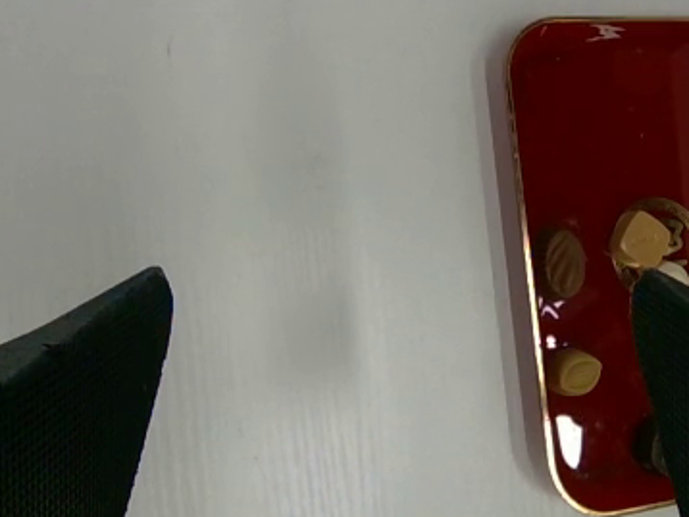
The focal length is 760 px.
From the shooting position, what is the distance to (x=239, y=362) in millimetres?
344

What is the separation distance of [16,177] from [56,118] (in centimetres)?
3.1

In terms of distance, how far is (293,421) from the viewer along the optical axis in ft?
1.14

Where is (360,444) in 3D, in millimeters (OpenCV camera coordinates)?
(8, 84, 350)

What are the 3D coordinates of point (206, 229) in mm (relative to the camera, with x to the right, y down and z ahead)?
(-61, -13, 345)

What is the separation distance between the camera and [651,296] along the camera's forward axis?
0.14 m

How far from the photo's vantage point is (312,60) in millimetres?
356

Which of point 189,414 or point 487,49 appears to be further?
point 487,49

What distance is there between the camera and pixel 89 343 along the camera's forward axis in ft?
0.39

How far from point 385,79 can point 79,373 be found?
0.897ft

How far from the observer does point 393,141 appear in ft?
1.18

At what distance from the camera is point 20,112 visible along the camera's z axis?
1.101 ft

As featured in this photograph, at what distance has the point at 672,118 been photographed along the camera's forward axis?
0.38 meters

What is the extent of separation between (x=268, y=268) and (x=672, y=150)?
0.714 feet

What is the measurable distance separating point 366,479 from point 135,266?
14.0 cm

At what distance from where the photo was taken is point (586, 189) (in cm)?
37.1

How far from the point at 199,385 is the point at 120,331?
0.714ft

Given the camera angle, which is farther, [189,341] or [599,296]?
[599,296]

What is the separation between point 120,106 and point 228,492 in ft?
0.58

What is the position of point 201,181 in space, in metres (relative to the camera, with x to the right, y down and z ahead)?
(-0.064, -0.035, 0.345)

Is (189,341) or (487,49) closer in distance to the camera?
(189,341)
